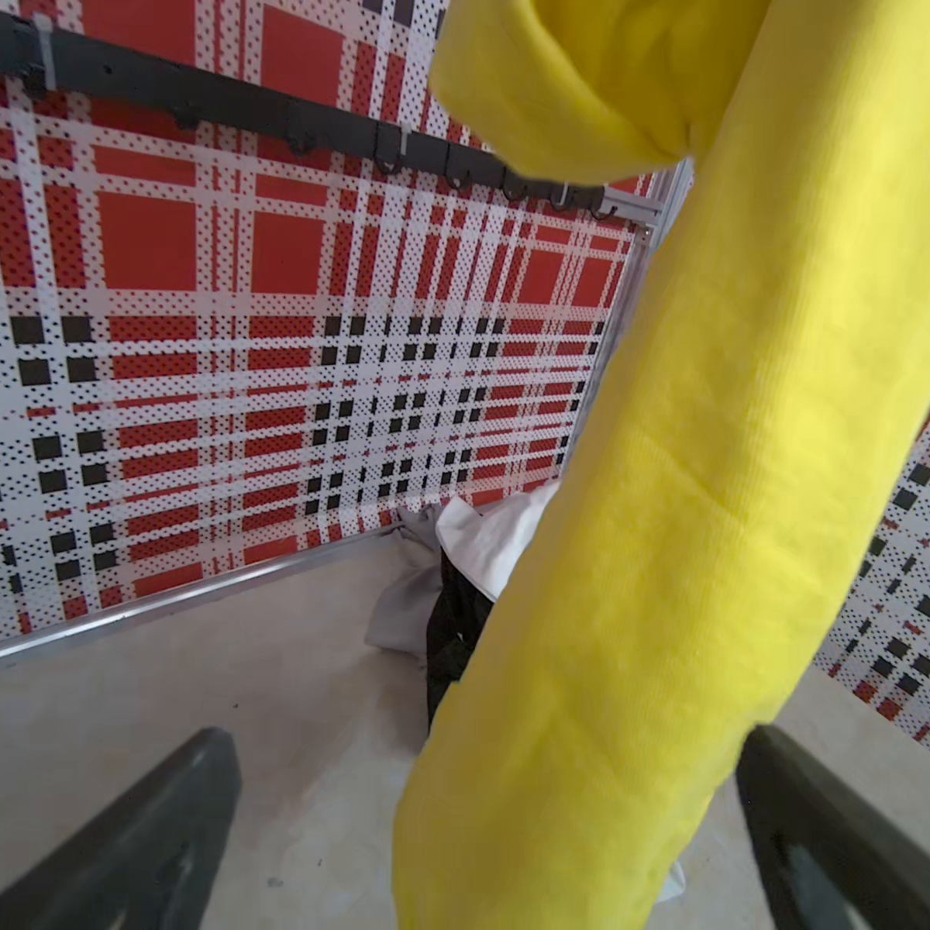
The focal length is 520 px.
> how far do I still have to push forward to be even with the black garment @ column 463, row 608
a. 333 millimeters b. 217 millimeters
a. 333 millimeters
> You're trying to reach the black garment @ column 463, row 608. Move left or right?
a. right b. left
b. left
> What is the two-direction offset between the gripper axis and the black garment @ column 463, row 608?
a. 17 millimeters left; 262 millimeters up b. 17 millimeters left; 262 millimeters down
b. 17 millimeters left; 262 millimeters down
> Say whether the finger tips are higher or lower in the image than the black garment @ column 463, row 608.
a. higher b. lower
b. lower
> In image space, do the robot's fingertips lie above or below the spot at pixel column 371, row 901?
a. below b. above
b. above
